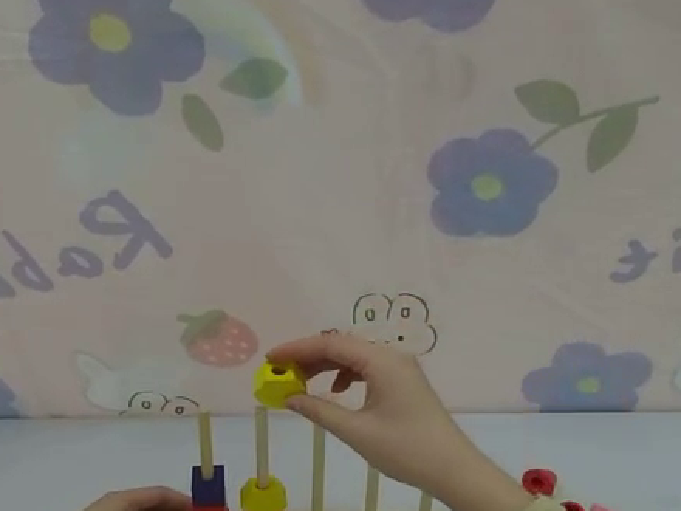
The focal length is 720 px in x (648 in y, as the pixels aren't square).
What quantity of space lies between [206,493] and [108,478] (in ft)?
0.641

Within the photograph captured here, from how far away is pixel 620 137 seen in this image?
591 mm

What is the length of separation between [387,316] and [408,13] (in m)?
0.287

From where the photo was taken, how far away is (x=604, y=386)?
0.736 m

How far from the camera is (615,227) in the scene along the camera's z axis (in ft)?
2.103

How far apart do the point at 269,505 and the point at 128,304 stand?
0.737ft

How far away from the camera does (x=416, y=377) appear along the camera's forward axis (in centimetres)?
43.0

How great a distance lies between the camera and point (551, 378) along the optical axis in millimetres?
724

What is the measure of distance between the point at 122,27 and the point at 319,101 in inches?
5.82

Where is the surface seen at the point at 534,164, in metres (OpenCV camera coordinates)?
(0.148, -0.076, 0.598)

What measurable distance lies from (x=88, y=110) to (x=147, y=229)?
11.4 cm

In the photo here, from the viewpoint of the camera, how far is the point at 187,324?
0.639 m

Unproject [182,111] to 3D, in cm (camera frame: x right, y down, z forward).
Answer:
(-11.3, -11.3, 51.8)

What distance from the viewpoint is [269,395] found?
461mm

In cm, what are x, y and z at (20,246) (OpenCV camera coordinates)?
(-26.1, -0.8, 56.5)

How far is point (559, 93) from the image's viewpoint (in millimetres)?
564

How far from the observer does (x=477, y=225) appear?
0.627 metres
